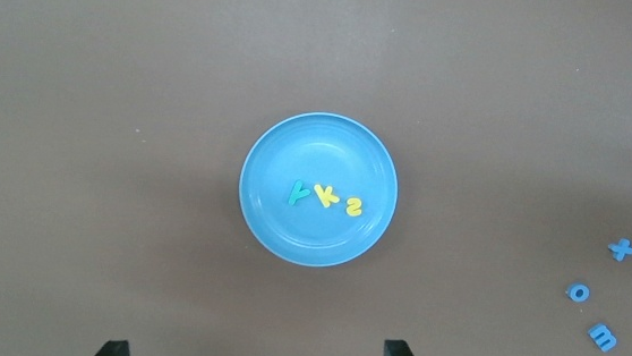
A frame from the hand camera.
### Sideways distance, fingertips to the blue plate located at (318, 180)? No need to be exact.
5 cm to the right

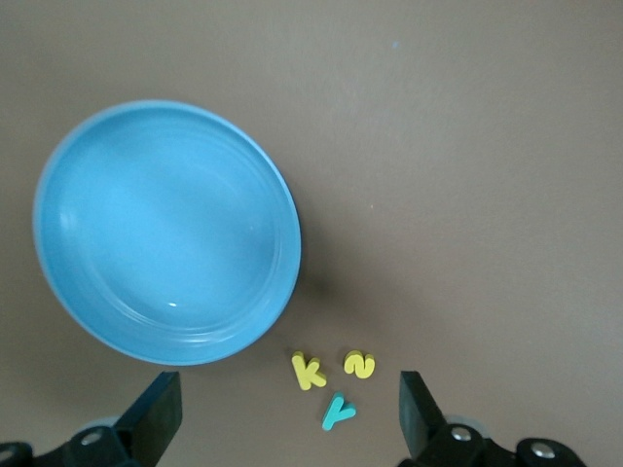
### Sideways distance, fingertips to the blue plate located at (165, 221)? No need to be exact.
11 cm to the left

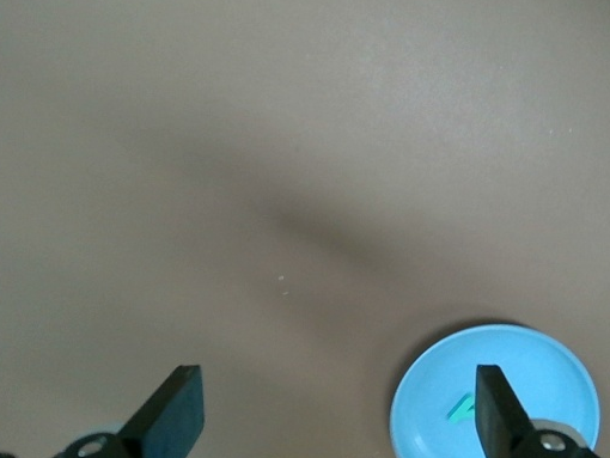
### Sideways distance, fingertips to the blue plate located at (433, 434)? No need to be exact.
7 cm to the right

